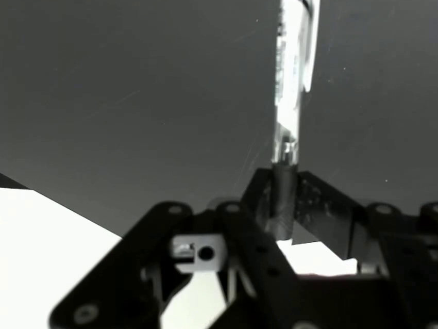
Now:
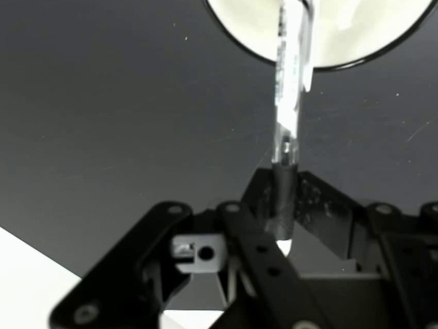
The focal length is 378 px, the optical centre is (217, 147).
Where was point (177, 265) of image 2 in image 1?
on the gripper
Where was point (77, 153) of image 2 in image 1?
[94, 84]
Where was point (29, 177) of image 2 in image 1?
[49, 122]
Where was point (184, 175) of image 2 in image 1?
[209, 91]
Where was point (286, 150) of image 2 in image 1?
moved
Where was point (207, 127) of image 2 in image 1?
[230, 23]
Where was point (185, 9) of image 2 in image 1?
out of view
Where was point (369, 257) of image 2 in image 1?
on the gripper
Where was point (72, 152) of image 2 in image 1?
[89, 83]
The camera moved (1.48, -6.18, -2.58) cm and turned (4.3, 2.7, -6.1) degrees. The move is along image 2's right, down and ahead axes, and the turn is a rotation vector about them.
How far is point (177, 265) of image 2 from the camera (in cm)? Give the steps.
Match in image 1: it moves with the camera, so can't triangulate
Depth ≈ 9.8 cm
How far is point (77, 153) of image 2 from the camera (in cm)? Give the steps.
Match in image 1: (94, 84)
Lens distortion: small
Corrected for the turn = (94, 84) rotated by (-4.3, -2.7, 6.1) degrees = (81, 98)
Parallax in y = 98 - 153 = -55 px
Pixels from centre = 98 - 147 = -49 px
Depth = (focal length × move down - pixels from centre × move ahead) / parallax = (378 × (-6.18) - (-49) × (-2.58)) / (-55) = (-2336.04 - 126.42) / (-55) = -2462.46 / (-55) = 44.8 cm
